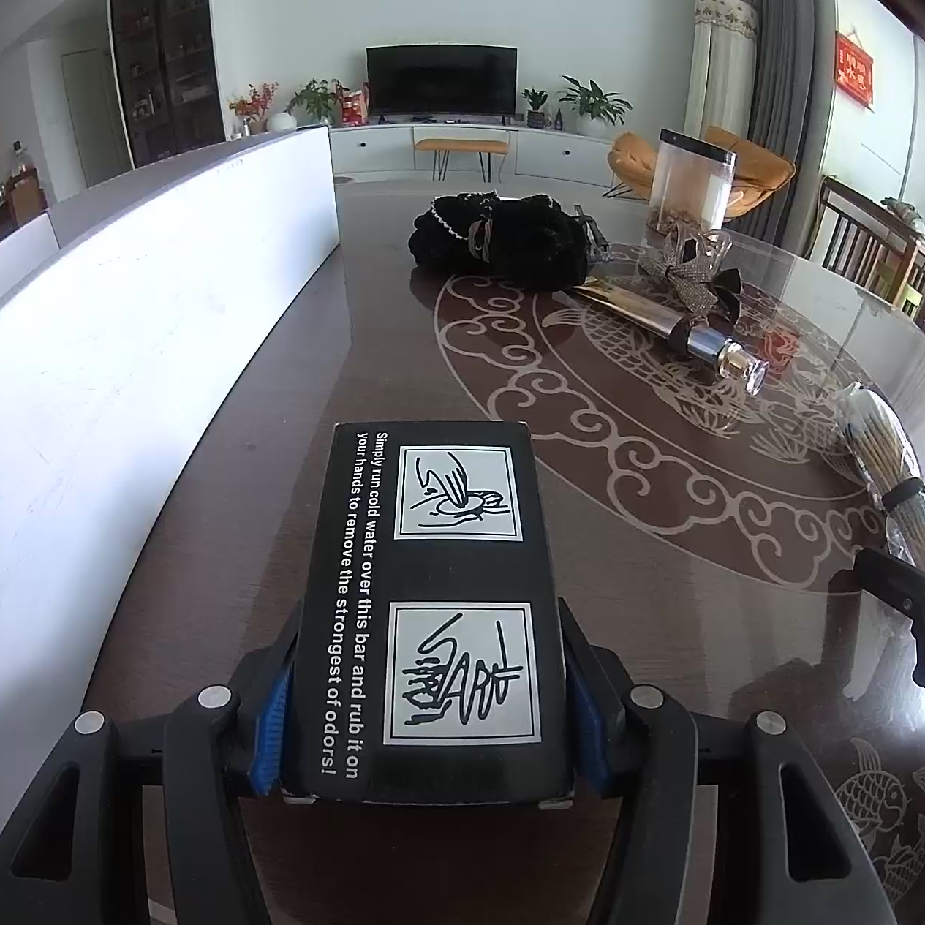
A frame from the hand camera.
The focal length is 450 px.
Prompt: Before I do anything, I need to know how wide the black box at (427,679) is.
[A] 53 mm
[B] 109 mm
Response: A

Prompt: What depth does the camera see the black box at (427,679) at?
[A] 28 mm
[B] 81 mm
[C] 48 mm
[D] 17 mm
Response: B

